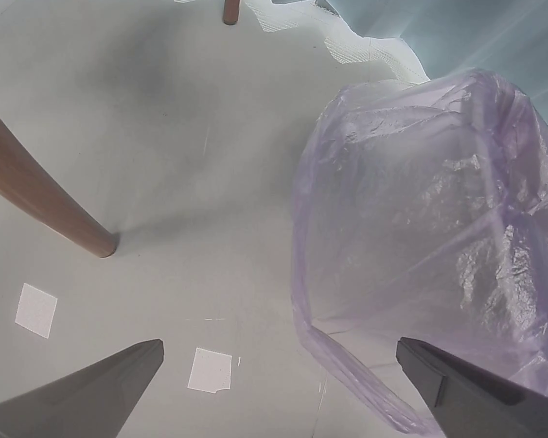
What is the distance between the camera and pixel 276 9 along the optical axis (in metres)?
0.438

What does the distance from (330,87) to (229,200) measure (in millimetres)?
280

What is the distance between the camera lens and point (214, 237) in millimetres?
287

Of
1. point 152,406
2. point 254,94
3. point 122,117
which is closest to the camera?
point 152,406

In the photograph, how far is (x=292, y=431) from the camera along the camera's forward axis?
0.247 m

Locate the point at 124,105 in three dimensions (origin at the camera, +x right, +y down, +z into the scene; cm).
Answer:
(-20.5, -15.6, 29.7)

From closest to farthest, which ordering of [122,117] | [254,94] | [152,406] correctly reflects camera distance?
[152,406] < [122,117] < [254,94]

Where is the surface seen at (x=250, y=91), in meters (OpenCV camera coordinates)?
(-0.036, -0.194, 0.357)

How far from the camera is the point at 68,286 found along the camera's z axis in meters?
0.226

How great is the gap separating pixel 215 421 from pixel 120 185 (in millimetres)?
295

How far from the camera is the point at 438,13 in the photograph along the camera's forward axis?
371 millimetres

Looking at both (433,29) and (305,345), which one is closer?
(305,345)

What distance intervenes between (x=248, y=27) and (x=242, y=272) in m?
0.436

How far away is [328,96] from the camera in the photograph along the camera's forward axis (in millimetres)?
399

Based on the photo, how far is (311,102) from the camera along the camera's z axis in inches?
15.14

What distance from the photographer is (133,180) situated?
0.908 ft

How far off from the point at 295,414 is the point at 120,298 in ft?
0.801

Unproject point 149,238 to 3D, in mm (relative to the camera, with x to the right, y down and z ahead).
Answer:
(-141, 22, 266)

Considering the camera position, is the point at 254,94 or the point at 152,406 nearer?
the point at 152,406

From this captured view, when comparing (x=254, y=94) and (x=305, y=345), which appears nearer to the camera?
(x=305, y=345)

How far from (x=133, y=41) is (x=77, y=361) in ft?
1.531

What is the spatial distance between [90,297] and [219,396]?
18.0 cm

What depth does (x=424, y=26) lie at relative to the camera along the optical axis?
412 mm
